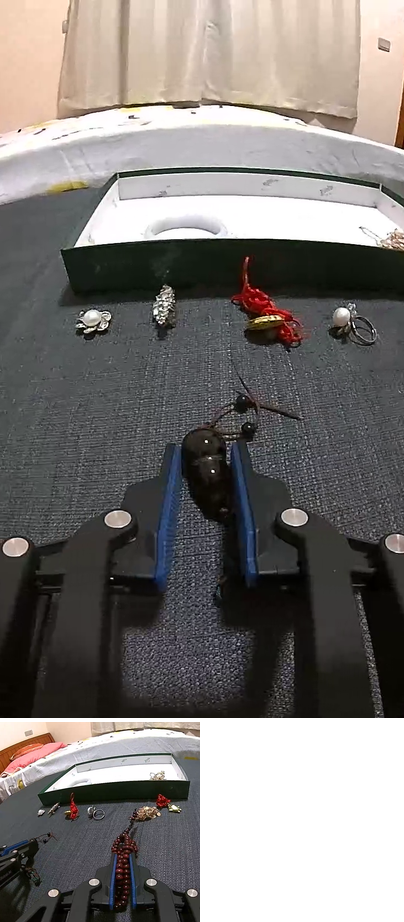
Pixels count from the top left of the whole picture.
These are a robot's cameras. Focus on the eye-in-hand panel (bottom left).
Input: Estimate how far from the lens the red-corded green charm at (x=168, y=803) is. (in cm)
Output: 18.3 centimetres
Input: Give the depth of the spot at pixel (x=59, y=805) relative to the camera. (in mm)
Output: 283 millimetres
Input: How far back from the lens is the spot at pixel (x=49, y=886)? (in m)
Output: 0.137 metres
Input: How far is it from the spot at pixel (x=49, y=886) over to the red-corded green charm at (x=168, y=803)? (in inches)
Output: 8.0 inches
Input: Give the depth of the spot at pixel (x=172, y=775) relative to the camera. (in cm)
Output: 26.1 centimetres
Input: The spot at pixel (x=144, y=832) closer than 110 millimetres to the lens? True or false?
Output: false
